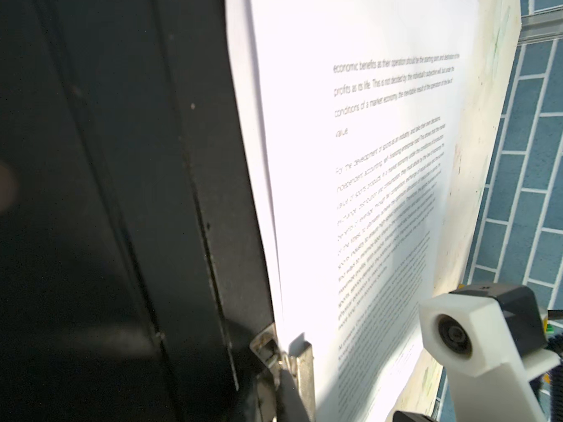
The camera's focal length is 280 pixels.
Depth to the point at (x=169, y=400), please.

6.8 cm

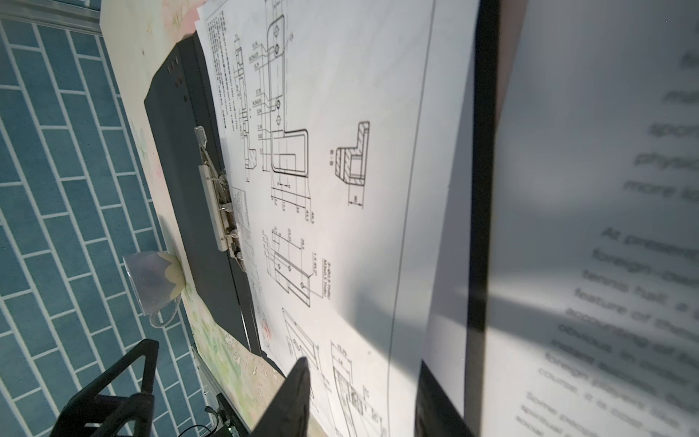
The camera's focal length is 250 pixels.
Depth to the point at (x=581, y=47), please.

6.3 cm

